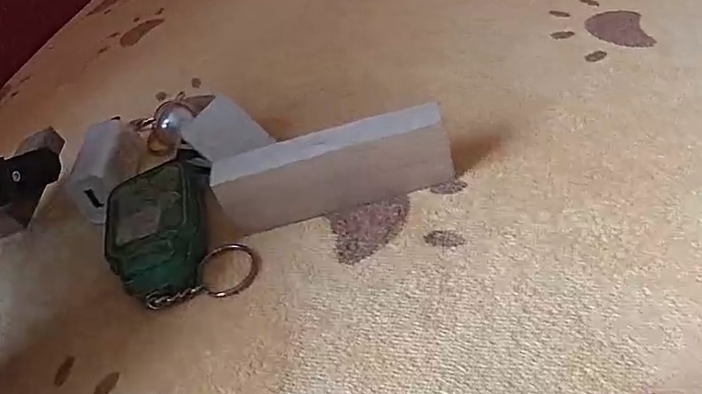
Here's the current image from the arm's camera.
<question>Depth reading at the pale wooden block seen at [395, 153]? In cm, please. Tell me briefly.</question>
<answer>About 20.7 cm.</answer>
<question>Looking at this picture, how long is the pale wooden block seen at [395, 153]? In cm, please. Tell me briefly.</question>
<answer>Around 8.9 cm long.</answer>
